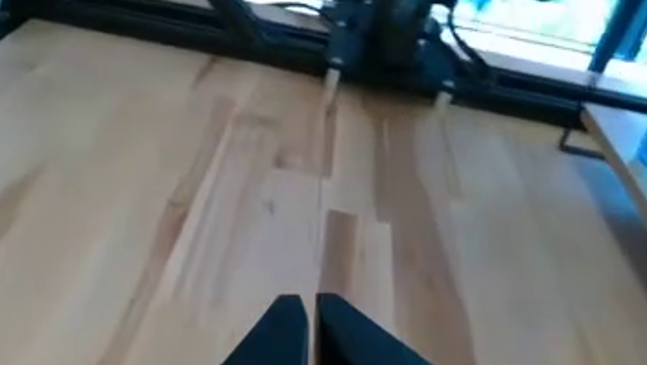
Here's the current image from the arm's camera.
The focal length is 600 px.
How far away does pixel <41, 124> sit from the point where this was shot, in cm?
42.2cm
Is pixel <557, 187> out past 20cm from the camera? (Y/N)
Y
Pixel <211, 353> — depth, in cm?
28.7cm
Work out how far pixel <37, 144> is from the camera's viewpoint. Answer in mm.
401mm
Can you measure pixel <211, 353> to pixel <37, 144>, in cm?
21.6cm
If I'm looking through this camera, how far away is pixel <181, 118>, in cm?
47.4cm
